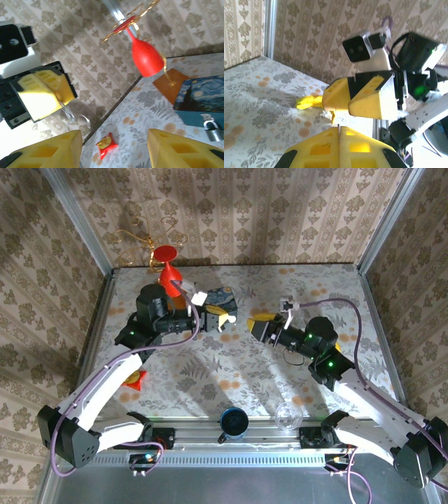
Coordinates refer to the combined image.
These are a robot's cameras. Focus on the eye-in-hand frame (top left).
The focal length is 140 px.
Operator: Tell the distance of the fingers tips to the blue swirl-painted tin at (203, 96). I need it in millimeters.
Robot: roughly 357 millimeters
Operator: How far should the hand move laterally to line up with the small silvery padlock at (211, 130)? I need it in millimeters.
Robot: 241 millimeters right
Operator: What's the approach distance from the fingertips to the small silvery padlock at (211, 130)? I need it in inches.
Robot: roughly 7.0 inches
